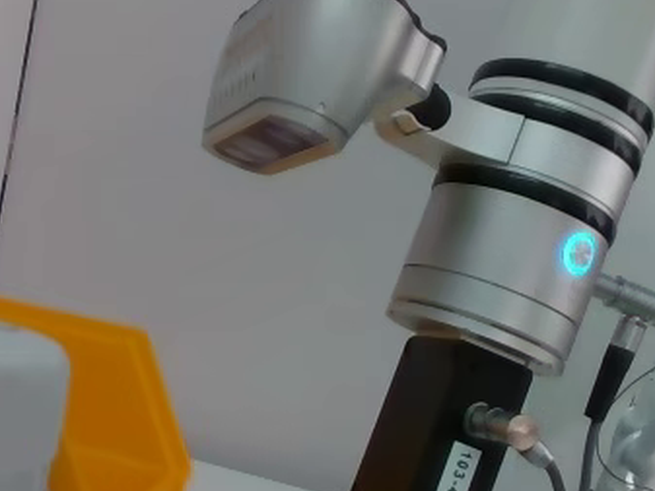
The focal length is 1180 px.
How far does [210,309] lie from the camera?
0.84m

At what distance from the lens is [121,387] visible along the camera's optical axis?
54.5 cm

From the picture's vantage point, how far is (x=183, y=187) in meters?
0.84

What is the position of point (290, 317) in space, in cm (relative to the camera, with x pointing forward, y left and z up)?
(83.1, 2.6, -5.1)

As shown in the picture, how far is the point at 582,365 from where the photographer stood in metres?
2.49

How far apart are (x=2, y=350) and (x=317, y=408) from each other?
2.332 ft

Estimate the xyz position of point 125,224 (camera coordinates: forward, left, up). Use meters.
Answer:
(0.844, 0.144, 0.015)

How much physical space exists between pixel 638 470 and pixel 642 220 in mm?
733

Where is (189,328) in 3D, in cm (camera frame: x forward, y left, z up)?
(84.2, 9.9, -6.0)

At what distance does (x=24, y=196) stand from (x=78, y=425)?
342 mm

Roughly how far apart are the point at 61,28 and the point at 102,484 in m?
0.41

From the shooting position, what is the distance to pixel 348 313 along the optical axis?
0.82 m

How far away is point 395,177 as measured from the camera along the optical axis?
2.671ft

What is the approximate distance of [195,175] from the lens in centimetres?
83.5

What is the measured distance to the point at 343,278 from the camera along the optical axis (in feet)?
2.70

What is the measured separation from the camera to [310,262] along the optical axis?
2.712ft

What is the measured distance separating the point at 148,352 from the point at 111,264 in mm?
306

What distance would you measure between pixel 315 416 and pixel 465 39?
27.8 cm
